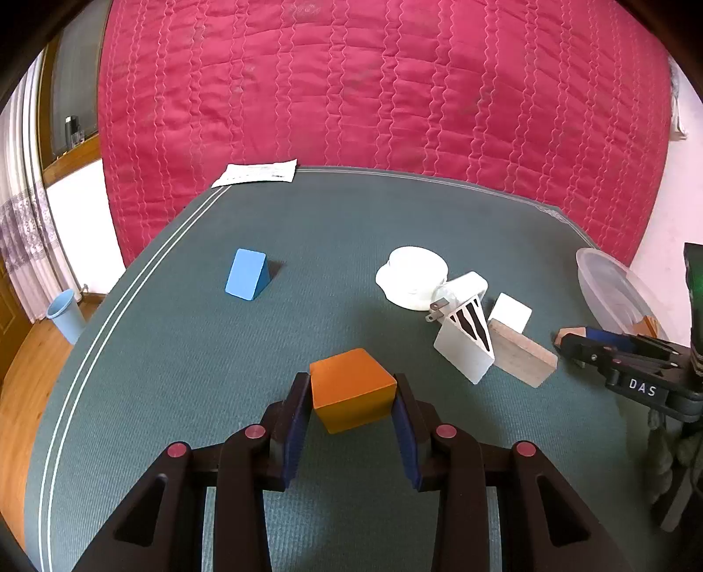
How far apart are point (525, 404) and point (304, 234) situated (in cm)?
25.6

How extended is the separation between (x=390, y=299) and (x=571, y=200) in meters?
0.655

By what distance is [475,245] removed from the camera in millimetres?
292

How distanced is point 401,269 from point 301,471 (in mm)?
156

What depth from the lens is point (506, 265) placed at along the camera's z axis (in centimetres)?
26.9

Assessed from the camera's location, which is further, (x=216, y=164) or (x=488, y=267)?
(x=216, y=164)

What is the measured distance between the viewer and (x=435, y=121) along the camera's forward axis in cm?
42.1

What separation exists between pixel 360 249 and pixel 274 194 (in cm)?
18.9

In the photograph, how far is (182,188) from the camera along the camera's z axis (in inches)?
19.05

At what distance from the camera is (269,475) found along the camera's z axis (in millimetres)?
61

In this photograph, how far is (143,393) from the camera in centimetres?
13.2

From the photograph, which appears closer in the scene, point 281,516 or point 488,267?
point 281,516

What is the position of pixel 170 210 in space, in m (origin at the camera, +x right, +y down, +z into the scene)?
(-0.438, -0.235, 0.512)

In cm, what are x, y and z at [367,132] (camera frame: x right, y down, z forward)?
(3.0, -33.9, 44.1)

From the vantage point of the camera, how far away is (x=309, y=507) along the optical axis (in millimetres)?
103

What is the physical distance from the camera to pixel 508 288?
23.8cm

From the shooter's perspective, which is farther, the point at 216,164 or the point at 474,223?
the point at 216,164
